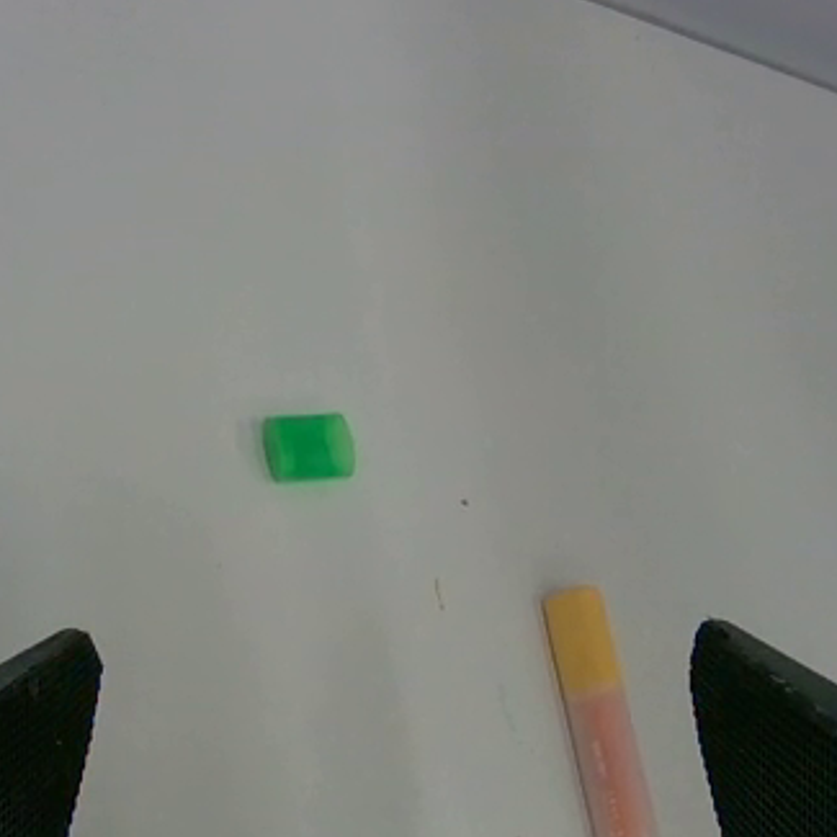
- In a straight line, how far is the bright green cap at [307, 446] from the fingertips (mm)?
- 243 mm.
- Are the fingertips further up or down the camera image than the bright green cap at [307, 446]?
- Down.
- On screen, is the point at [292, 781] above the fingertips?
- No.
